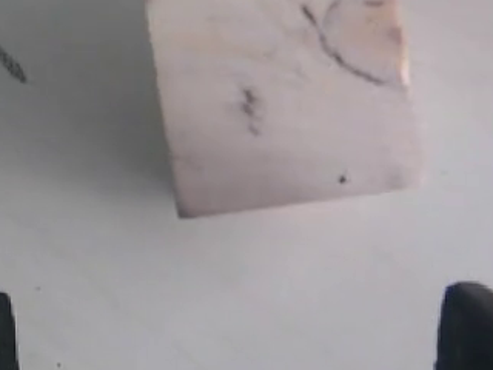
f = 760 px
<question>Give the horizontal offset in the image from the fingertips to the small pale wood cube at (284,60).</question>
<answer>Right 0.4 inches</answer>
<question>I need the approach-axis distance from the fingertips to the small pale wood cube at (284,60).</question>
<answer>Approximately 0.6 inches</answer>
